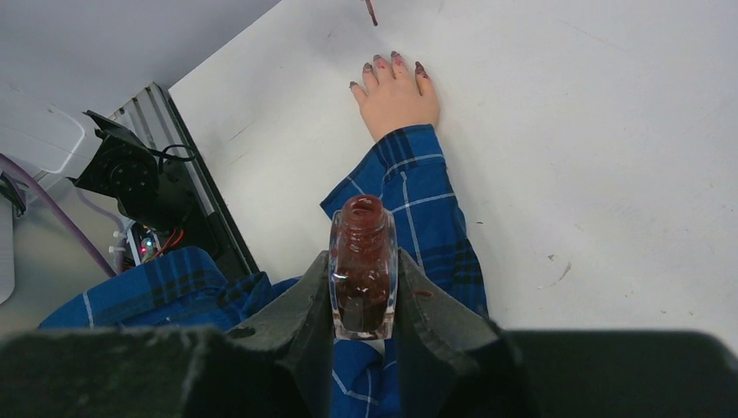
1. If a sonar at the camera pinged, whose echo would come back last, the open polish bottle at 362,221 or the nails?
The nails
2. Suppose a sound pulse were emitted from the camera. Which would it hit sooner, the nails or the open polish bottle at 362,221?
The open polish bottle
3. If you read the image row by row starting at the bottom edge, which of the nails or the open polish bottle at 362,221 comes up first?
The open polish bottle
